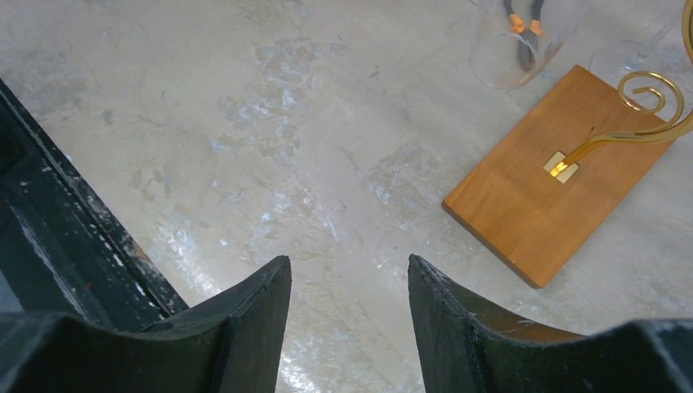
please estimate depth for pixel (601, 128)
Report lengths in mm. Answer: 352 millimetres.
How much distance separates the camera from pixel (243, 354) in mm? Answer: 80 millimetres.
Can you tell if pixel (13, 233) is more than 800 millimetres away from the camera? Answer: No.
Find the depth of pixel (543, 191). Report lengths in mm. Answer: 342 millimetres.
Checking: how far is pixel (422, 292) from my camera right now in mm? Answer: 111 millimetres.
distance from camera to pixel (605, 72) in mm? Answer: 390 millimetres.
